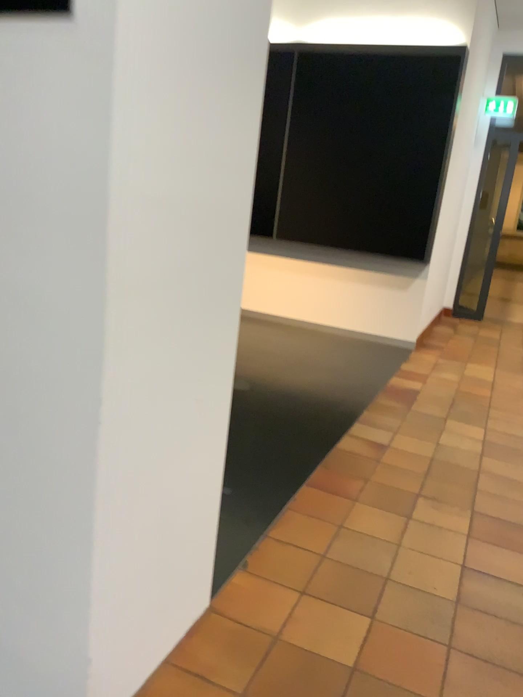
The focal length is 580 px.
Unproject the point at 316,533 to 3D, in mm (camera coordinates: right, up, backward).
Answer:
(224, -779, -2340)

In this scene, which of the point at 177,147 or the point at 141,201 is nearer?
the point at 141,201

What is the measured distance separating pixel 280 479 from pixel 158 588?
1287 millimetres

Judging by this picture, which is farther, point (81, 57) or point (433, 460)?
point (433, 460)

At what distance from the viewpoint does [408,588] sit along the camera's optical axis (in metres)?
2.07

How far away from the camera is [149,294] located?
124cm

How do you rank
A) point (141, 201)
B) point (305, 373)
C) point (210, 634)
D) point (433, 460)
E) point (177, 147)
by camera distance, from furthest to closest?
point (305, 373) > point (433, 460) > point (210, 634) > point (177, 147) > point (141, 201)

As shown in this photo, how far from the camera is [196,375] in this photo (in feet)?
5.00

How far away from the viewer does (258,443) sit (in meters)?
3.12

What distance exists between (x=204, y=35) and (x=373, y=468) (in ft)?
7.48

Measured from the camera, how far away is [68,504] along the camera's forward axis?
1.22m

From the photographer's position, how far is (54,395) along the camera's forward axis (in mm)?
1166

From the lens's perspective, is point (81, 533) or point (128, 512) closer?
point (81, 533)

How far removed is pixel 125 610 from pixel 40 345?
2.33ft

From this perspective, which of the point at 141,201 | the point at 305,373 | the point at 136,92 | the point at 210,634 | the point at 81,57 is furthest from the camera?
the point at 305,373

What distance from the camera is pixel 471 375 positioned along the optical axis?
4.74m

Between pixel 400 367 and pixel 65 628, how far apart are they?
3793 mm

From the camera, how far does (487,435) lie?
3572mm

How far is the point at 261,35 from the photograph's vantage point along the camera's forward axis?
55.7 inches

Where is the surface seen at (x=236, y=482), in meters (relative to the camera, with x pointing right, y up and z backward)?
(-0.11, -0.66, -2.70)

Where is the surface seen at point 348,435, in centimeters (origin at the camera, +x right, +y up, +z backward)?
(51, -55, -334)

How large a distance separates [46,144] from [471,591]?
2001mm

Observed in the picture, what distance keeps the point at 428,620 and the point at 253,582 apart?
59 centimetres
